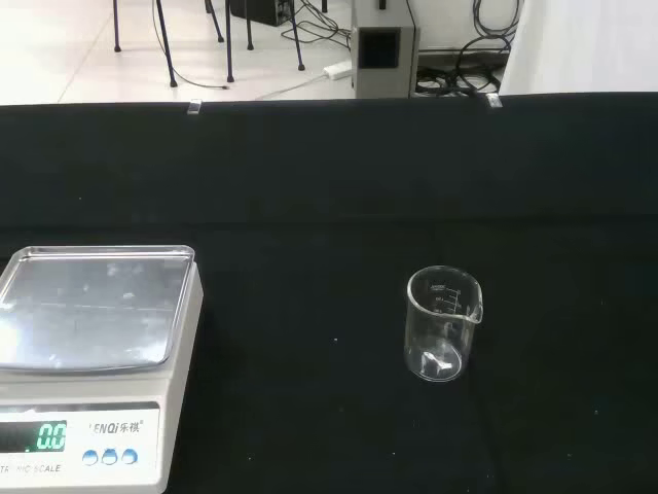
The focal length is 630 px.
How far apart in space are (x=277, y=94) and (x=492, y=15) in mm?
875

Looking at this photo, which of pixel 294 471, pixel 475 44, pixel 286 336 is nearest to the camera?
pixel 294 471

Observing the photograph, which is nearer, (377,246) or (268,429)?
(268,429)

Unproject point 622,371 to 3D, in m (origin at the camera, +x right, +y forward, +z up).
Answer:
(0.288, 0.629, -0.122)

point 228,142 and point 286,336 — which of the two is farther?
point 228,142

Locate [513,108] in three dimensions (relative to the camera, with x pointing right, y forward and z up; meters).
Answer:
(0.290, 1.010, 0.223)

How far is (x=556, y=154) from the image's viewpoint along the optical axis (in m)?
0.916

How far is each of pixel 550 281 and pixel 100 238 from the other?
0.542 meters

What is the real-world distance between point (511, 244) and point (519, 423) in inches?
10.05

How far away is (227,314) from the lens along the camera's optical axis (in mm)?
684

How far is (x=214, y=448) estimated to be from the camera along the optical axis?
564 millimetres

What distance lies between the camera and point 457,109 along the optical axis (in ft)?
3.303

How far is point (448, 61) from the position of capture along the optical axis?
2.451 meters

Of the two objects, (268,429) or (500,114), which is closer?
(268,429)

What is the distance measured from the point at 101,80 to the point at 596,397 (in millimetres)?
2567

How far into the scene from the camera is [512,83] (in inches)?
74.23

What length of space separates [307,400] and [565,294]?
318mm

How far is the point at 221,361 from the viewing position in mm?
635

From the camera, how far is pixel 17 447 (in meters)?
0.515

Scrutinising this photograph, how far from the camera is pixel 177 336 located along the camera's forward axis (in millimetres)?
580

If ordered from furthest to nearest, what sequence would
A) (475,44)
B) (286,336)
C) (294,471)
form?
(475,44) → (286,336) → (294,471)

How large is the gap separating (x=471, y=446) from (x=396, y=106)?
0.605 m

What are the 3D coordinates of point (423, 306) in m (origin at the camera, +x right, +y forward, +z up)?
(0.089, 0.616, -0.057)
